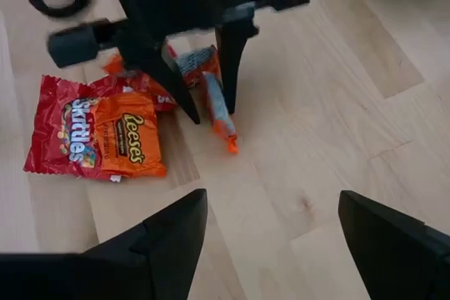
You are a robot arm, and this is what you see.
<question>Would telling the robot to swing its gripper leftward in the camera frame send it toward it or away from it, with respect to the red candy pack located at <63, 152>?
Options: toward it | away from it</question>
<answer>toward it</answer>
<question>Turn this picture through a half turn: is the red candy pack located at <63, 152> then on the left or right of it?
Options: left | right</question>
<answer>right</answer>
